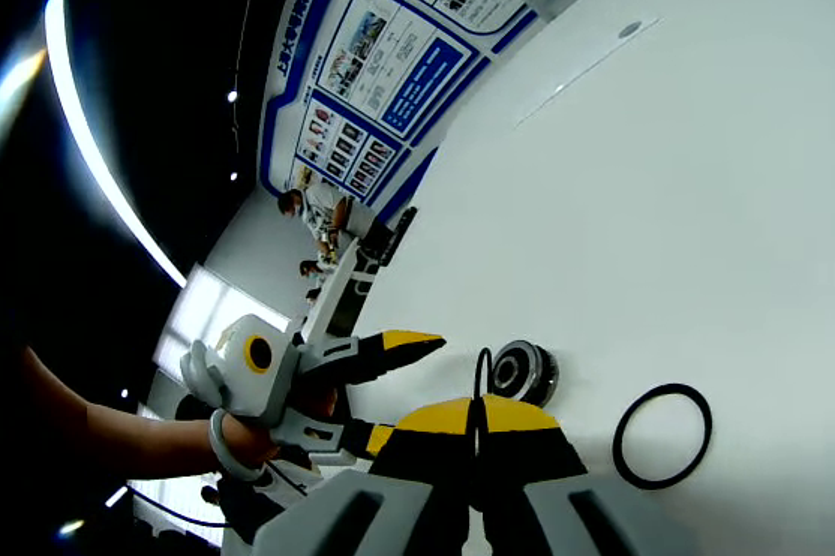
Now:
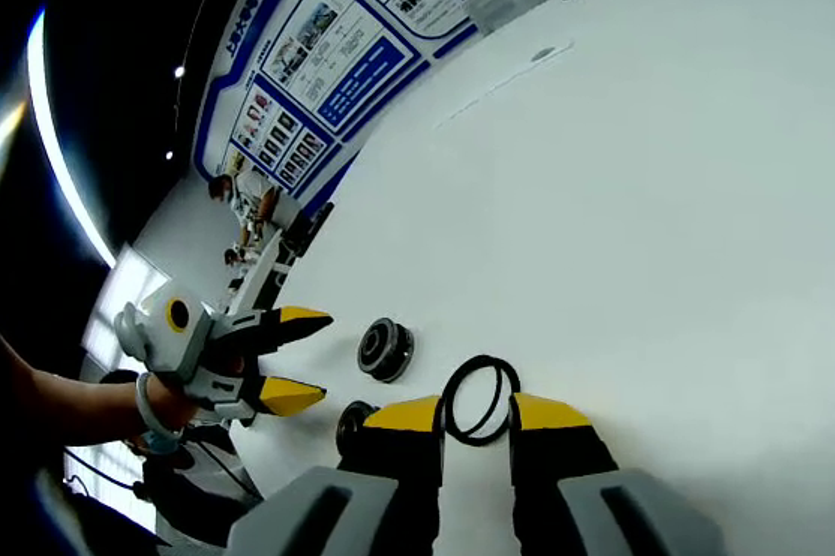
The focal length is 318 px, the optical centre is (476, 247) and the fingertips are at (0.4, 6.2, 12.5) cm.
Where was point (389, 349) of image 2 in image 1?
[532, 380]
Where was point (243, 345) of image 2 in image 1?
[337, 375]
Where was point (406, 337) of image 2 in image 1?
[551, 365]
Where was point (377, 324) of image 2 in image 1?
[510, 348]
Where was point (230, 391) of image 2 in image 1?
[327, 440]
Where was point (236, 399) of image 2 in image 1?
[336, 449]
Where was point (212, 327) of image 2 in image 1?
[299, 360]
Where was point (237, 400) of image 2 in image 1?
[337, 450]
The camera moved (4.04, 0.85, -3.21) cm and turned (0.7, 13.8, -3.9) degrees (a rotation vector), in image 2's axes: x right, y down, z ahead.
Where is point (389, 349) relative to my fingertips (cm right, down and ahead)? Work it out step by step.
Same point in image 1: (532, 380)
Lens distortion: too large to triangulate
Estimated depth ≈ 18.7 cm
Right of the camera ≈ -5.5 cm
Down from the camera ≈ 6.5 cm
Offset = (right, down, depth) − fingertips = (-5.5, 6.5, 18.7) − (0.4, 6.2, 12.5) = (-5.9, 0.3, 6.2) cm
Would closing now pinch that exact spot? no
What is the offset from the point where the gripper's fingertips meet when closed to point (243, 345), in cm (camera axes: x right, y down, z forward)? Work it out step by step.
Same point in image 1: (337, 375)
Lens distortion: too large to triangulate
Estimated depth ≈ 21.7 cm
Right of the camera ≈ -20.8 cm
Down from the camera ≈ 8.8 cm
Offset = (right, down, depth) − fingertips = (-20.8, 8.8, 21.7) − (0.4, 6.2, 12.5) = (-21.2, 2.6, 9.2) cm
Would closing now pinch that exact spot? no
